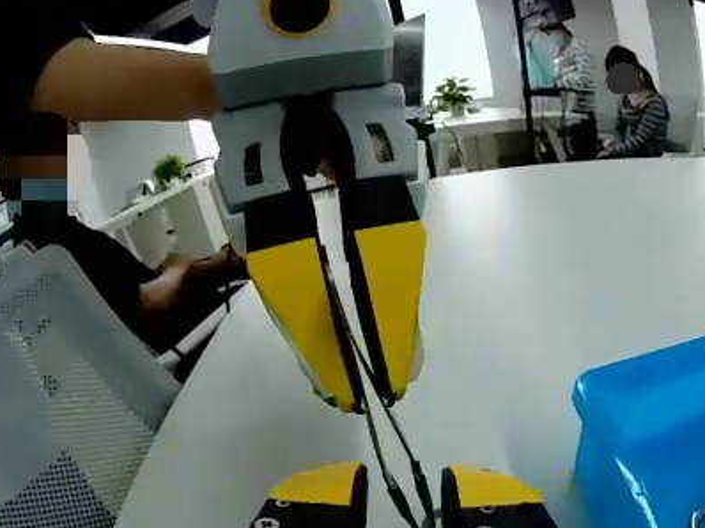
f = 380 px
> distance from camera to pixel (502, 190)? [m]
Somewhere near 0.544 meters.
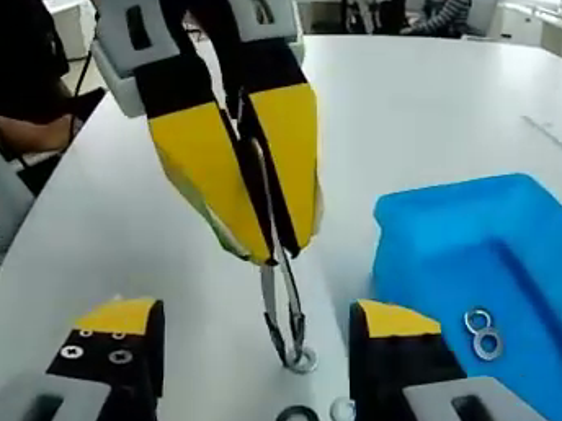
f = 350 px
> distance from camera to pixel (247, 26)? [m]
Somewhere near 0.104 meters.
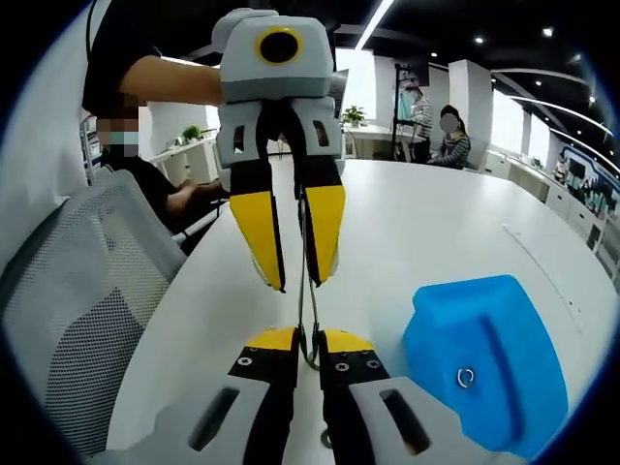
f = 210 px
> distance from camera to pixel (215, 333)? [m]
Somewhere near 0.153 meters.
